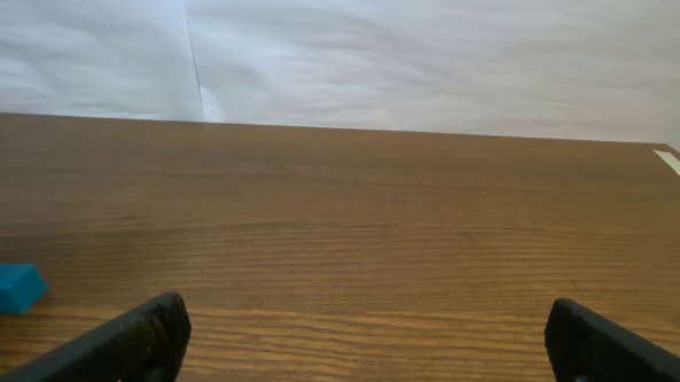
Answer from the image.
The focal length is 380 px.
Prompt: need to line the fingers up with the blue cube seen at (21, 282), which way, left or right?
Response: Left.

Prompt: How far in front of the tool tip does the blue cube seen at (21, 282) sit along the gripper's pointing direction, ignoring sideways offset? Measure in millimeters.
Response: Approx. 143 mm.

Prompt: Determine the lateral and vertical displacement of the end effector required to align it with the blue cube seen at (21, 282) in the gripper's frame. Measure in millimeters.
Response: 265 mm to the left and 114 mm down.

